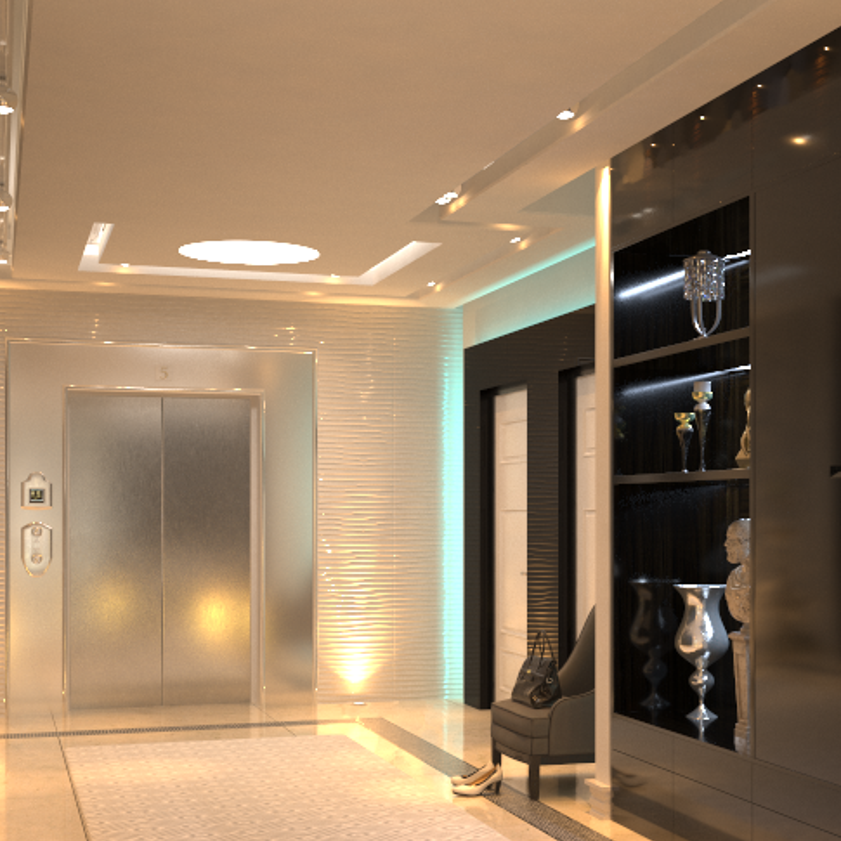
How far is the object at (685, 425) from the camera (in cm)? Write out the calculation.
Opposite edges: (694, 381), (685, 472)
Real size ~ 35.4 cm
Size in the image = sqrt((694 - 685)**2 + (472 - 381)**2) = 91 px
Focal length ~ 1540 px
Depth = focal length * real size / size in the image = 1540 * 35.4 / 91 = 599.1 cm
